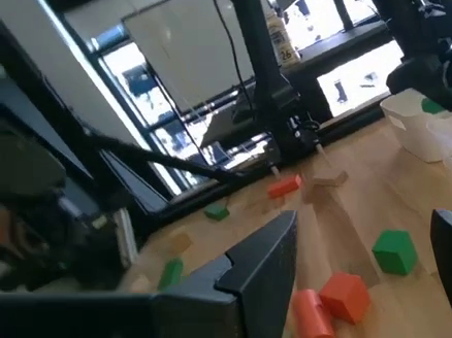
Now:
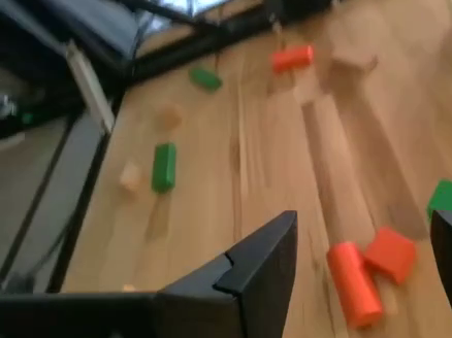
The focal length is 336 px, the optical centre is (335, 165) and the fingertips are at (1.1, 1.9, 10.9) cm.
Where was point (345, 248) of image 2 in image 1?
[306, 294]
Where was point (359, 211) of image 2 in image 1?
[324, 271]
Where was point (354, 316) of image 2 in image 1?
out of view
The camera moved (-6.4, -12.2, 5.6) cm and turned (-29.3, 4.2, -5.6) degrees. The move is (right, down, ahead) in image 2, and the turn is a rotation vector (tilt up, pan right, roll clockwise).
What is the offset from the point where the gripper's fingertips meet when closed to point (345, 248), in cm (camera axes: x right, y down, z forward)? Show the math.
Same point in image 1: (306, 294)
Lens distortion: small
With the camera's turn undone = (306, 294) rotated by (29.3, -4.2, 5.6) degrees = (279, 112)
Shift in y = 112 − 248 = -136 px
Pixels from centre = 112 − 165 = -53 px
Depth = (focal length × move down − pixels from centre × move ahead) / shift = (336 × (-12.2) − (-53) × 5.6) / (-136) = (-4099.2 − (-296.8)) / (-136) = -3802.4 / (-136) = 28.0 cm
Right of the camera = (x − centre x) × depth / focal length = (345 − 335) × 28.0 / 336 = 0.8 cm
Down from the camera = (y − centre y) × depth / focal length = (248 − 165) × 28.0 / 336 = 6.9 cm
From the fingertips = (right, down, depth) − fingertips = (0.8, 6.9, 28.0) − (1.1, 1.9, 10.9) = (-0.3, 5.0, 17.1) cm
If I closed now, would that point be between the fingertips? no
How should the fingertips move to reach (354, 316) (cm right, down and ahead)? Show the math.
Same point in image 1: out of view, so can't triangulate
Estimated depth ≈ 24.5 cm
Right of the camera = (x − centre x) × depth / focal length = (354 − 335) × 24.5 / 336 = 1.4 cm
Down from the camera = (y − centre y) × depth / focal length = (316 − 165) × 24.5 / 336 = 11.0 cm
From the fingertips = (right, down, depth) − fingertips = (1.4, 11.0, 24.5) − (1.1, 1.9, 10.9) = (0.3, 9.1, 13.6) cm
If I closed now, would that point be between the fingertips? no
